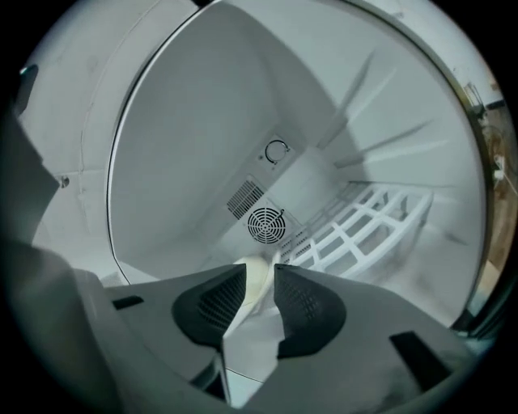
Measured across, the round fan grille at 267,226 comes to 0.078 m.
The camera sees the round fan grille at 267,226 at a depth of 0.243 m.
